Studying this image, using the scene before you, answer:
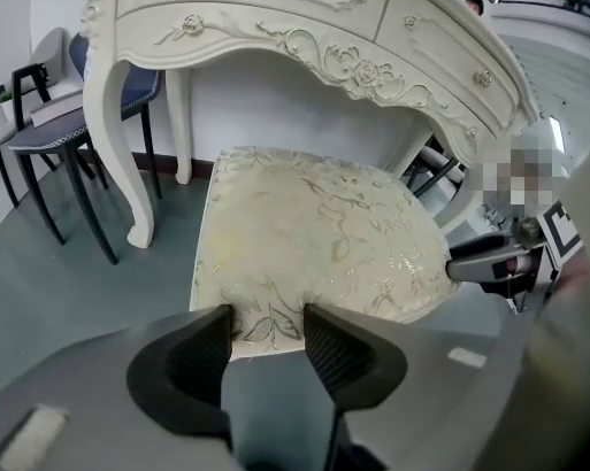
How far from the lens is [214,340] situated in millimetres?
73

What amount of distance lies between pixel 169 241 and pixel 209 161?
1.348 ft

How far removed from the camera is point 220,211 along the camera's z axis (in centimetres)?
12.2

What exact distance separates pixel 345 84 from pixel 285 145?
50.6 centimetres

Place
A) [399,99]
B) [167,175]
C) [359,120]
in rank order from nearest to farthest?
[399,99] < [359,120] < [167,175]

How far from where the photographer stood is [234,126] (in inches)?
23.00

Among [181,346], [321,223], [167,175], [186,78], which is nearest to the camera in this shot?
[181,346]

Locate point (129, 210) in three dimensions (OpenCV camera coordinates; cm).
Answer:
(-65.0, -9.3, 50.1)

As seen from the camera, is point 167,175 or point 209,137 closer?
point 209,137

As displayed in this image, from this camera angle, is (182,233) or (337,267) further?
(182,233)

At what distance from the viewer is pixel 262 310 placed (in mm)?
96

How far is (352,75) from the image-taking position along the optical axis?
0.630 feet

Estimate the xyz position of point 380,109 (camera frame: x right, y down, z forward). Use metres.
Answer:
(0.347, -0.482, 0.562)

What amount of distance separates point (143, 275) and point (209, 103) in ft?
2.130

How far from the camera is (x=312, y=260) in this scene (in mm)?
120

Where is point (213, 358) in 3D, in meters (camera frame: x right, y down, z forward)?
(-0.039, 0.063, 0.071)

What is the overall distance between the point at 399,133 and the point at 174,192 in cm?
101.5

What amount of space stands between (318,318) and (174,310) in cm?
49.6

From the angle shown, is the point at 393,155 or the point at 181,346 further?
the point at 393,155

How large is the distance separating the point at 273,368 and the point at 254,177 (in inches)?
20.33

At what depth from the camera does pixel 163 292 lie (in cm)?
41.1

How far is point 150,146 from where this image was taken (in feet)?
1.401

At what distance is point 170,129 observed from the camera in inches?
20.92
